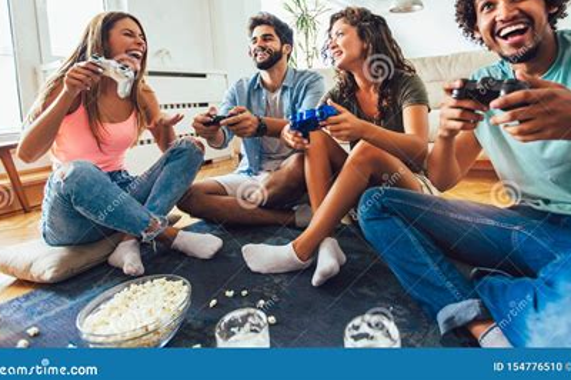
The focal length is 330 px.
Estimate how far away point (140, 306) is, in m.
0.60
